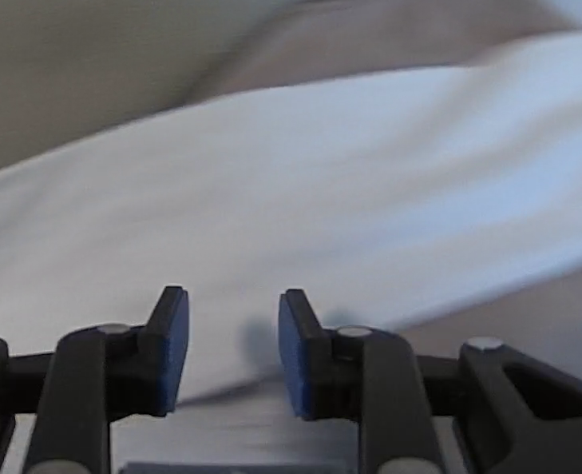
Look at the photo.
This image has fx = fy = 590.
<question>Point x=403, y=124 is how far from the camera? Round it. Answer in a sentence.</question>
<answer>In camera coordinates, point x=403, y=124 has a depth of 9 inches.</answer>
<question>How far does point x=164, y=209 sit from point x=169, y=79? Round it. Answer in a sentence.</question>
<answer>Point x=169, y=79 and point x=164, y=209 are 3 inches apart.</answer>
<question>Point x=122, y=228 — depth? Round it. Answer in a sentence.</question>
<answer>From where the picture was taken, point x=122, y=228 is about 10 inches away.</answer>
<question>Can you tell me which is farther away, point x=562, y=133 or point x=169, y=79? Answer in a sentence.</question>
<answer>In this photo, of point x=562, y=133 and point x=169, y=79, the more distant one is point x=169, y=79.</answer>
<question>Which one is deeper in the image, point x=579, y=237 or point x=271, y=66? Answer in a sentence.</question>
<answer>Seen from the camera, of point x=271, y=66 and point x=579, y=237 the further one is point x=271, y=66.</answer>
